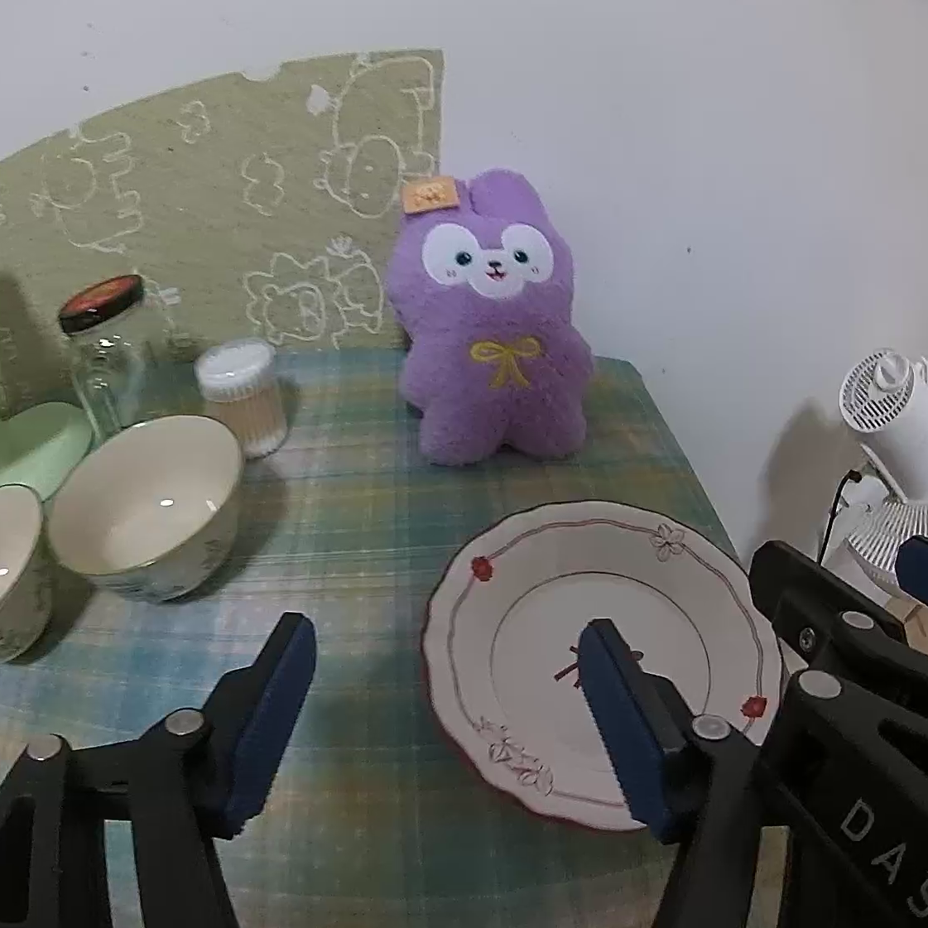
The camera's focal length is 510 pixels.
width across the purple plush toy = 11.6 centimeters
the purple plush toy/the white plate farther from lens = The purple plush toy
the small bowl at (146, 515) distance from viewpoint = 28.1 centimeters
